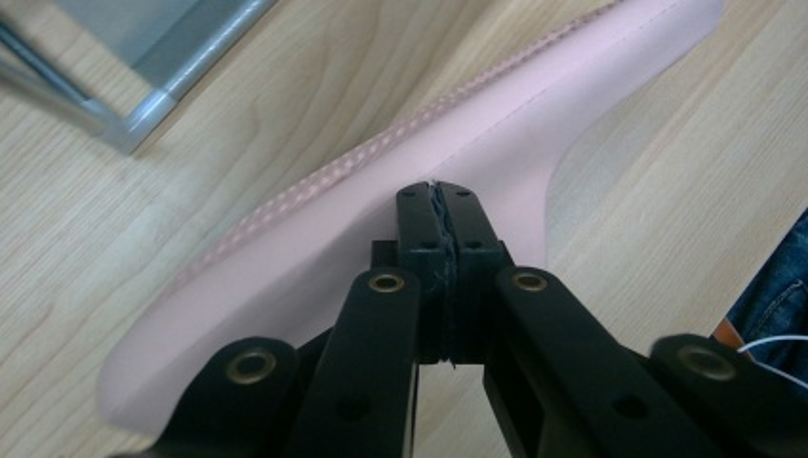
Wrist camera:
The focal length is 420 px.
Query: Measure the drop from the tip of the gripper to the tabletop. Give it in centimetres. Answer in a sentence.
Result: The tips are 10.0 centimetres up.
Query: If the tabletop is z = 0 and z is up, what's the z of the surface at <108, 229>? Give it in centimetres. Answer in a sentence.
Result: Its height is 0.0 centimetres.
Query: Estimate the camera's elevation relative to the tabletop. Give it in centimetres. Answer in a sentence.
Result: It's 20.6 centimetres up.
